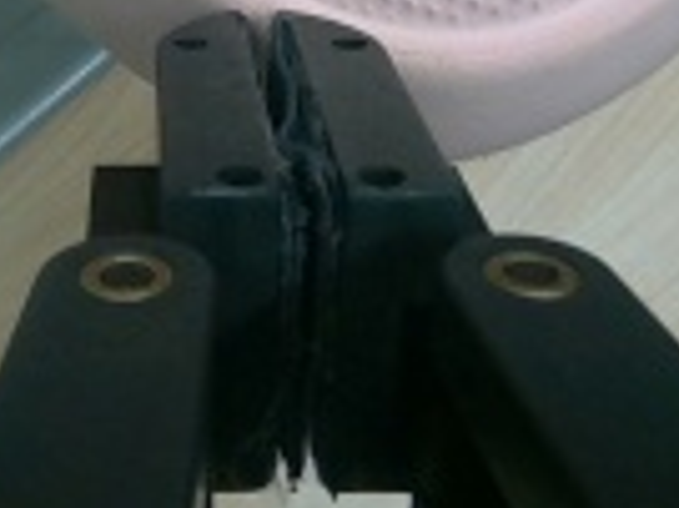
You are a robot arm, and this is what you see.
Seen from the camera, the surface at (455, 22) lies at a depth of 14.8 cm.
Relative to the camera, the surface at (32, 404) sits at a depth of 6.5 cm.
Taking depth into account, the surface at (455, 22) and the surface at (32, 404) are 9.8 cm apart.
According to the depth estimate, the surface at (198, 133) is 9.3 cm from the camera.
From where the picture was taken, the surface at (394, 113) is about 9.9 cm away.
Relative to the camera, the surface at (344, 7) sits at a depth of 14.3 cm.
